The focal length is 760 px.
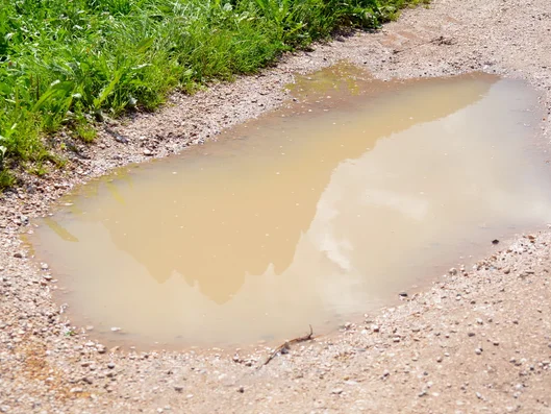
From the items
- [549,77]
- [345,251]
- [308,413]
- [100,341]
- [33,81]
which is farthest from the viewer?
[549,77]

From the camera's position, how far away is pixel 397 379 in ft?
13.8

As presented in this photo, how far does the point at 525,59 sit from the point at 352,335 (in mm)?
6104

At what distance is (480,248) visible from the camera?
578 cm

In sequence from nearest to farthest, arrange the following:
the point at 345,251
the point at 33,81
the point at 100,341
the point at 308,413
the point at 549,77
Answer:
1. the point at 308,413
2. the point at 100,341
3. the point at 345,251
4. the point at 33,81
5. the point at 549,77

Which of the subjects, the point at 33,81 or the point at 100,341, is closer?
the point at 100,341

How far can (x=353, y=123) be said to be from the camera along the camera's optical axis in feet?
26.1

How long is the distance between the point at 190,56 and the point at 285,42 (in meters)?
1.76

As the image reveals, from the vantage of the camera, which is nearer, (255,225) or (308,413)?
(308,413)

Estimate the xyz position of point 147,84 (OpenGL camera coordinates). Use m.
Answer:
(-1.29, 1.23, -7.69)

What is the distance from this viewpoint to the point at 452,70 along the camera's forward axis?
30.8 feet

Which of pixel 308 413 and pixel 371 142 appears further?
pixel 371 142

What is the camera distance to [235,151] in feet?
23.8

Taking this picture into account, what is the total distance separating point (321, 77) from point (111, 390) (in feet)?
18.8

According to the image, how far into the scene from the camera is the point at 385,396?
4.04 m

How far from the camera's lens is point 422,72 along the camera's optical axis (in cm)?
930

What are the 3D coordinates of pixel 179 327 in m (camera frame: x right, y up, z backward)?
(-0.61, -0.77, -4.85)

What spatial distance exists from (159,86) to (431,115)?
2928 mm

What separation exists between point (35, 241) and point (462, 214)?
133 inches

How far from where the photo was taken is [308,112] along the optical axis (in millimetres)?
8171

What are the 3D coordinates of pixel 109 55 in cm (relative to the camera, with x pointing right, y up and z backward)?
(-169, 154, -778)

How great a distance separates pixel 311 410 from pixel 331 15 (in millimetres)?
7358

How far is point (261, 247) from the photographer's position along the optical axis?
5754 mm
